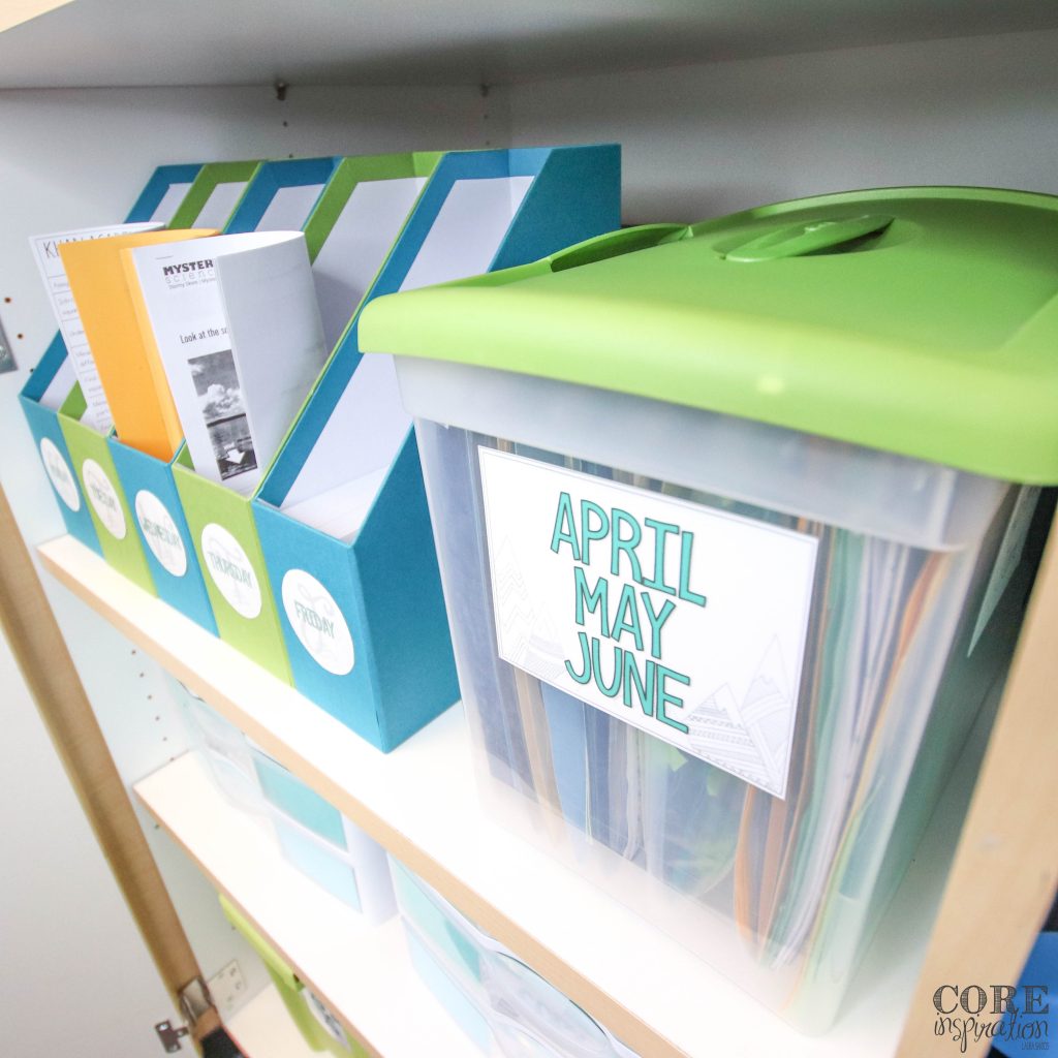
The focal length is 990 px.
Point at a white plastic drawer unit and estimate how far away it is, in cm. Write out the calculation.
Location: (324, 842)
Edge pixels: (253, 751), (391, 916)
Apparent span = √((391 − 253)² + (916 − 751)²) = 215 px
Physical span ≈ 20.7 cm
Distance = focal length × physical span / apparent span = 990 × 20.7 / 215 = 95.3 cm
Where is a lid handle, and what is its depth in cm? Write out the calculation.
Location: (807, 239)
Edge pixels: (727, 256), (892, 220)
Apparent span = √((892 − 727)² + (256 − 220)²) = 169 px
Physical span ≈ 9.7 cm
Distance = focal length × physical span / apparent span = 990 × 9.7 / 169 = 56.8 cm
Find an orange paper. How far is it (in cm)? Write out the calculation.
Location: (125, 339)
Edge pixels: (101, 239), (152, 455)
Apparent span = √((152 − 101)² + (455 − 239)²) = 222 px
Physical span ≈ 17.8 cm
Distance = focal length × physical span / apparent span = 990 × 17.8 / 222 = 79.4 cm
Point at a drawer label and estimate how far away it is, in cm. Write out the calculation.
Location: (651, 609)
Edge pixels: (483, 491), (794, 707)
Apparent span = √((794 − 483)² + (707 − 491)²) = 379 px
Physical span ≈ 19.1 cm
Distance = focal length × physical span / apparent span = 990 × 19.1 / 379 = 49.9 cm
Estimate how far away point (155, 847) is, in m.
1.222
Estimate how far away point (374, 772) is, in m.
0.700
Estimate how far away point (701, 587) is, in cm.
47.9
